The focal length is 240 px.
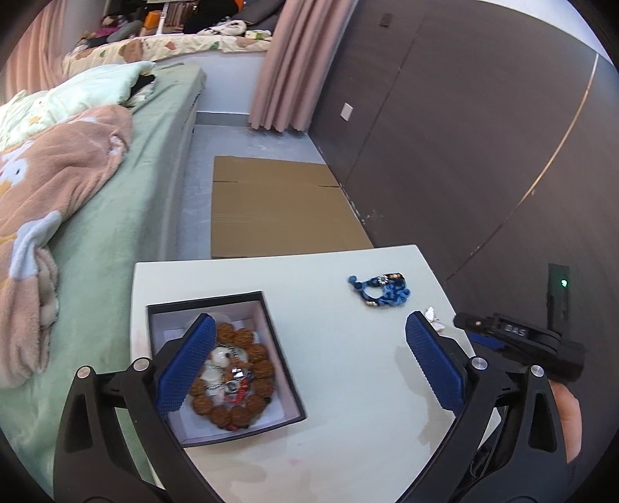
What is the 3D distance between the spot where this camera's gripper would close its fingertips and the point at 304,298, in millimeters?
151

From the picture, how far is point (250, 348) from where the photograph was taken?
0.20m

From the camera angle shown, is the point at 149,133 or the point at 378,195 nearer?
the point at 149,133

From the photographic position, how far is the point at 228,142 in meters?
1.30

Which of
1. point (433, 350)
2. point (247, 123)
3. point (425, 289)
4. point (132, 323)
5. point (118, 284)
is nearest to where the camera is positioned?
point (433, 350)

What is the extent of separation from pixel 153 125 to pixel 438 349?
26.05 inches

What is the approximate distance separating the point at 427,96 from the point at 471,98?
0.662 feet

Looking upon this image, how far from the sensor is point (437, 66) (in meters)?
0.60

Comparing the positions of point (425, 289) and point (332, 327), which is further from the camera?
point (425, 289)

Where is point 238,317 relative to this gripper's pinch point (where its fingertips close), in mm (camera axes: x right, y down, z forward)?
(-68, 33, 87)

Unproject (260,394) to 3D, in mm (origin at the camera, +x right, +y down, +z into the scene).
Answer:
(-42, 128, 177)

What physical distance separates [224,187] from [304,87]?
887mm

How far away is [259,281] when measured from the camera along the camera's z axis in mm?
275

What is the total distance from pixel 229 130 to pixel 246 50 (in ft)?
1.88

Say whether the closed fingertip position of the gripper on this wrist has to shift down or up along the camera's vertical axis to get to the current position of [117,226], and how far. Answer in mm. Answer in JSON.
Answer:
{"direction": "up", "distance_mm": 65}

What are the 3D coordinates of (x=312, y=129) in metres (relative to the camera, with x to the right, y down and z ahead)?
(0.021, -0.865, 1.583)

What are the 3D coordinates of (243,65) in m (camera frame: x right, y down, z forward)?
(-0.417, -1.158, 1.143)

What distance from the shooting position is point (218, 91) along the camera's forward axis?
1.23 metres

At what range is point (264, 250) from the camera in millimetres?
873

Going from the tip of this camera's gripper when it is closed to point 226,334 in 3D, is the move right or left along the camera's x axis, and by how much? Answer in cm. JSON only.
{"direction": "left", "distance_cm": 7.4}

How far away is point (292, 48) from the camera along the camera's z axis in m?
1.02

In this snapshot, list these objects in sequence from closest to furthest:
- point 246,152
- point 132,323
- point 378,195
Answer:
point 132,323
point 378,195
point 246,152

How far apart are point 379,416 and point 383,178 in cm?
94.8

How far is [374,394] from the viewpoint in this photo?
22.3 cm

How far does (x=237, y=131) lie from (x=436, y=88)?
1256 millimetres

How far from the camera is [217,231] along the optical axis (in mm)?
862
